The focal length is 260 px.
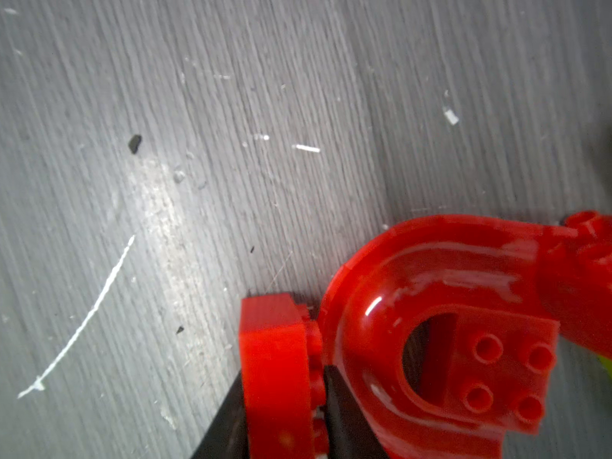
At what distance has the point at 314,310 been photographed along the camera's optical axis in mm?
105

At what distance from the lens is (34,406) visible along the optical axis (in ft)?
0.32

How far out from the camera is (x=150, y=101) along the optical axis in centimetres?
9.4

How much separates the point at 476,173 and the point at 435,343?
65mm

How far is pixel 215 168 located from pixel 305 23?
61 mm

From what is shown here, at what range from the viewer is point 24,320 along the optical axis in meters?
0.10

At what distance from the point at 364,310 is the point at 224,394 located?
2.61 inches

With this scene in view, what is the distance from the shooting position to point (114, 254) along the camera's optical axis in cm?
9.7

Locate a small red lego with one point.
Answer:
[273, 341]

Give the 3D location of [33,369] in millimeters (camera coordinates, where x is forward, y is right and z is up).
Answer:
(97, -111, -53)

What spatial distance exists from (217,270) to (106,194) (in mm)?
50

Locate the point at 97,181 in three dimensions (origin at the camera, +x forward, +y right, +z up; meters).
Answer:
(0.094, -0.080, 0.017)

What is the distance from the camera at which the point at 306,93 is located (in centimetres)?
9.8

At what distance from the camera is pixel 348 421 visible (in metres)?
0.07

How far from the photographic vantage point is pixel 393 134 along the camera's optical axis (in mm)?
102
